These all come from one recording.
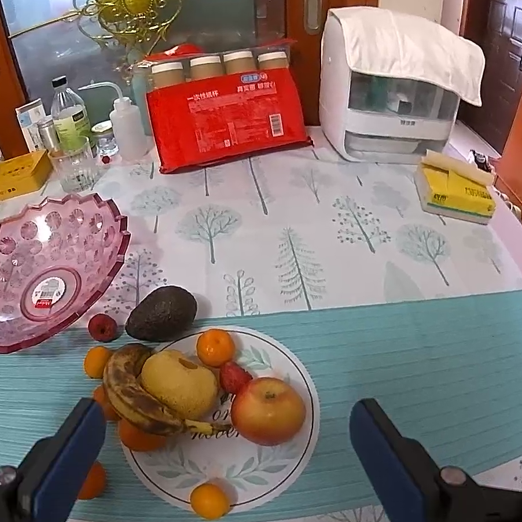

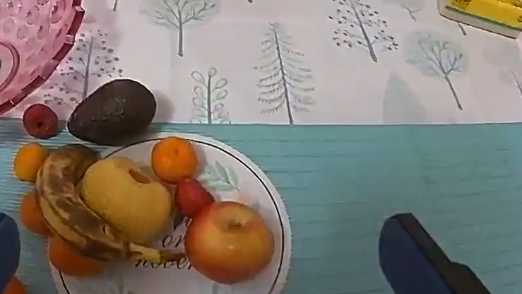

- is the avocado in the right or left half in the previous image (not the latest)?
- left
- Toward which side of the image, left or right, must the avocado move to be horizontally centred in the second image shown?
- right
